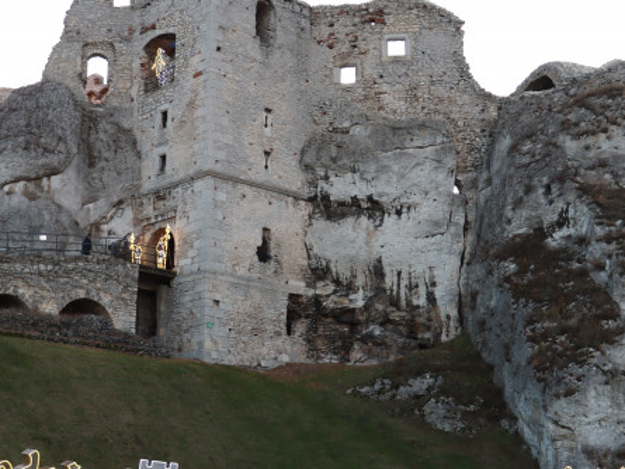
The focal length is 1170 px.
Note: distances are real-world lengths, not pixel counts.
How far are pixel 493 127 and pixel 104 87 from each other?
24.3 meters

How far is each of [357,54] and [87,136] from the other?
14780 mm

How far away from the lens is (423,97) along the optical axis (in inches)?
2415

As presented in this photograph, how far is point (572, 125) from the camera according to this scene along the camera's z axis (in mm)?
49650

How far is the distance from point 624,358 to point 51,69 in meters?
35.4

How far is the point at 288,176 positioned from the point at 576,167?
51.7ft

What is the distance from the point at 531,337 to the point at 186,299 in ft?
55.8

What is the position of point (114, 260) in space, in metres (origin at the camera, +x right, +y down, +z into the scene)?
(-8.62, 1.12, 50.23)

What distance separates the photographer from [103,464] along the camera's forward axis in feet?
117

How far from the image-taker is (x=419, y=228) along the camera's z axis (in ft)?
190

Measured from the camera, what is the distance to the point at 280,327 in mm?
55752

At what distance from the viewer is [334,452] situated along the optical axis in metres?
41.5

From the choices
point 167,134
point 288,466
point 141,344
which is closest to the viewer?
point 288,466

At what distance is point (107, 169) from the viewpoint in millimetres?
59244

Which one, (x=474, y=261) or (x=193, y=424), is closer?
(x=193, y=424)

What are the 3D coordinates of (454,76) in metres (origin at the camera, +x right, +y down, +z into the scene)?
(7.36, -8.25, 62.01)

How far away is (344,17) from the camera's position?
6255 centimetres

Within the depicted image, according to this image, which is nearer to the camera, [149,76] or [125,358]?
[125,358]

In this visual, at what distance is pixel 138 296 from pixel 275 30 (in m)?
15.7

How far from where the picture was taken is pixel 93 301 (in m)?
48.8

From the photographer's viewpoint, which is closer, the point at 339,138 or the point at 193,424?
the point at 193,424

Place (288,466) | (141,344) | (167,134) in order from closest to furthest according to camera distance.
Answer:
(288,466) → (141,344) → (167,134)

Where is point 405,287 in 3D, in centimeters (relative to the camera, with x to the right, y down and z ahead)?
(445, 255, 5689)
